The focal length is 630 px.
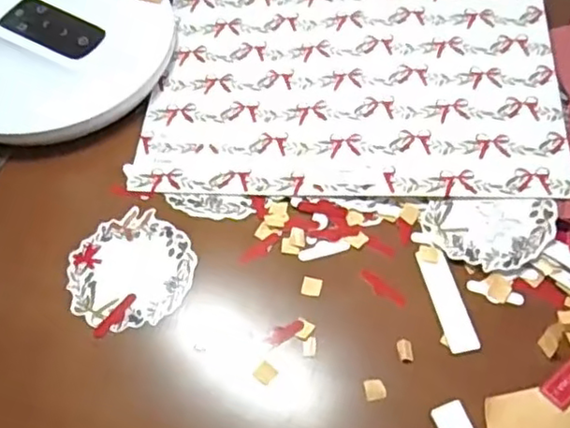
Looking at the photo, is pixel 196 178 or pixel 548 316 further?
pixel 196 178

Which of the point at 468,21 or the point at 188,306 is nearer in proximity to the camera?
the point at 188,306

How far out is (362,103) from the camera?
39.3cm

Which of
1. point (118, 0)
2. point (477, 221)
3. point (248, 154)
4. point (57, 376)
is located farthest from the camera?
point (118, 0)

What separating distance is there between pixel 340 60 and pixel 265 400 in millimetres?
223

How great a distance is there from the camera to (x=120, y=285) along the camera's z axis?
344 millimetres

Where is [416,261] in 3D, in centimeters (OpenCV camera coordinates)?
(7.2, 2.6, 34.8)

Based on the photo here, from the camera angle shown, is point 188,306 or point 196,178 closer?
point 188,306

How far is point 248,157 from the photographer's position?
0.384 m

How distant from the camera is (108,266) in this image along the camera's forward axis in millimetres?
351

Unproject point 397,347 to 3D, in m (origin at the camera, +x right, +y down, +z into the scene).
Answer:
(0.057, 0.068, 0.321)

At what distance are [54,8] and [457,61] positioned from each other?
266 mm

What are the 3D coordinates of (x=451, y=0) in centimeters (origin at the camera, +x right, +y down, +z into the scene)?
(11.3, -14.5, 42.9)

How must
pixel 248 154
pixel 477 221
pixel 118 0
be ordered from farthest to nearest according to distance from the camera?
pixel 118 0 > pixel 248 154 > pixel 477 221

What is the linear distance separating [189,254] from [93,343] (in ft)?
0.226

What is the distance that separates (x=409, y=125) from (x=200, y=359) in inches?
7.23

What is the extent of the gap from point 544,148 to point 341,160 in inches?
4.63

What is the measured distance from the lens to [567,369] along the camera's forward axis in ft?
1.026

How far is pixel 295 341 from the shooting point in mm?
325

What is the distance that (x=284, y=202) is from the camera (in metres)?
0.369

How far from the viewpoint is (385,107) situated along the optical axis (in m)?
0.390

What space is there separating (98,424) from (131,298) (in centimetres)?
6.6

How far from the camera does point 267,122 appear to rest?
39.6cm
